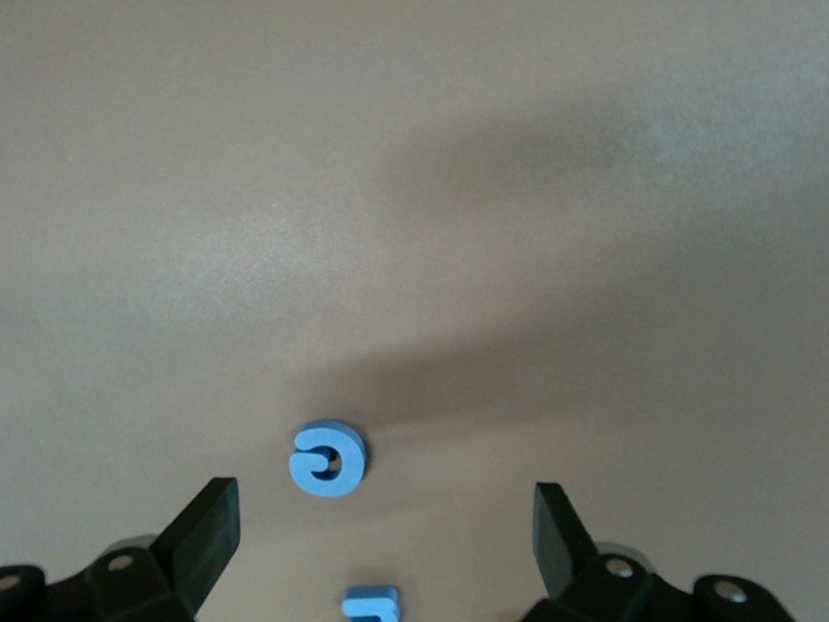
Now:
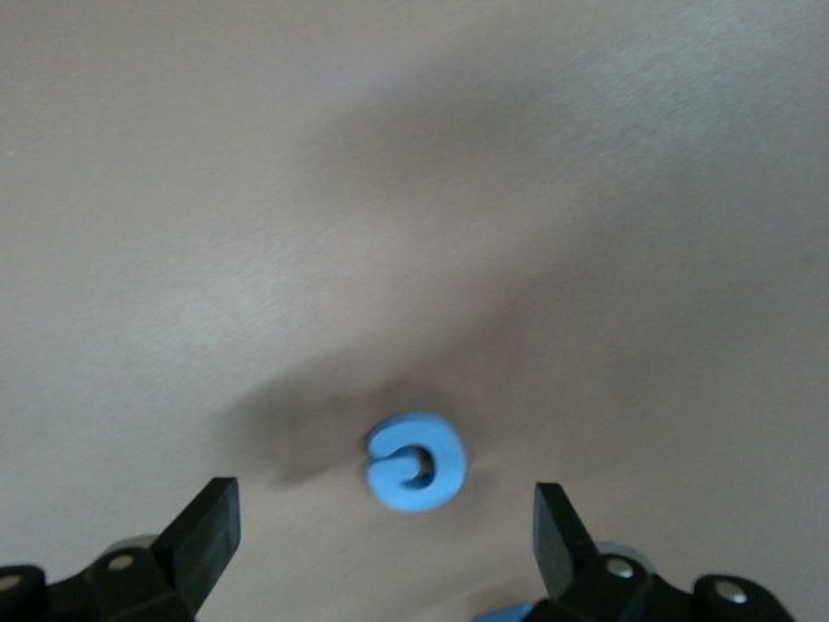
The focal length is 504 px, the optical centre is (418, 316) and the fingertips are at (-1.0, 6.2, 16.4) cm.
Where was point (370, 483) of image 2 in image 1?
[289, 468]
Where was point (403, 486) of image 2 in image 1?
[314, 475]
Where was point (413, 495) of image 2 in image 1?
[321, 483]
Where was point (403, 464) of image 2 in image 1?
[317, 459]
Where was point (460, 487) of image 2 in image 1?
[355, 487]
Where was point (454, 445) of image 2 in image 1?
[357, 455]
